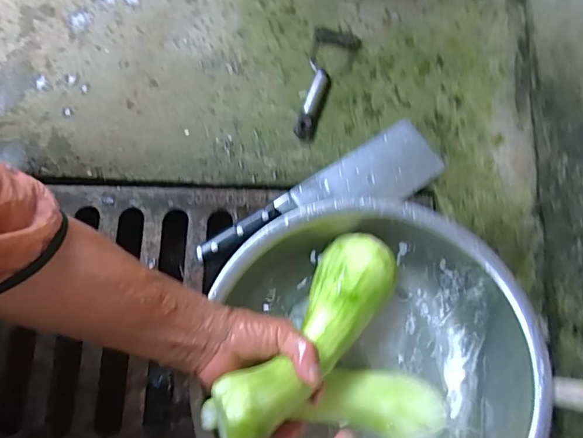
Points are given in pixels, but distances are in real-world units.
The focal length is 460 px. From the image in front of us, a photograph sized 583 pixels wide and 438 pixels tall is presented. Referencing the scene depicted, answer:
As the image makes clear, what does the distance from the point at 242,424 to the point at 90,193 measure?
1.150ft

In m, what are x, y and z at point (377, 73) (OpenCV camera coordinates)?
(0.112, -0.189, 0.593)

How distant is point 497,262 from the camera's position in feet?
1.429

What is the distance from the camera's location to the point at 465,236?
1.446ft

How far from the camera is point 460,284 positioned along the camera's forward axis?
45.7 centimetres

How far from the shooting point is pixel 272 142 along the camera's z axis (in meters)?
0.567

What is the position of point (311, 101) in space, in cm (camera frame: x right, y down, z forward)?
(2.4, -14.4, 56.1)

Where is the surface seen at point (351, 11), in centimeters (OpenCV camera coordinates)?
(8.1, -28.0, 61.8)

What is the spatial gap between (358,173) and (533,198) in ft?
0.669

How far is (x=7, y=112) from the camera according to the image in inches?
22.43

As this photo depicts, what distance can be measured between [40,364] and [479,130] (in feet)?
1.882

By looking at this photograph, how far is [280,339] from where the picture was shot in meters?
0.375

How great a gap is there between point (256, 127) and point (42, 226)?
1.095 feet

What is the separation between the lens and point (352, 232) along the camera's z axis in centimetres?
46.4

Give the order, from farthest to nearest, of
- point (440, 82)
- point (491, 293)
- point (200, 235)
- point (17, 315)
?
1. point (440, 82)
2. point (200, 235)
3. point (491, 293)
4. point (17, 315)

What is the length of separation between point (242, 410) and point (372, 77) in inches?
17.32

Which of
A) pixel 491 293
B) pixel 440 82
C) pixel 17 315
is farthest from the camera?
pixel 440 82

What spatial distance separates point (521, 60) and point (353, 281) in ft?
1.263

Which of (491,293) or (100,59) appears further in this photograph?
(100,59)

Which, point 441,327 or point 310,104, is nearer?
point 441,327

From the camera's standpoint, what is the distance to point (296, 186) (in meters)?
0.538

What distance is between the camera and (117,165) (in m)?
0.565

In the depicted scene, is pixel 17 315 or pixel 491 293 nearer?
pixel 17 315
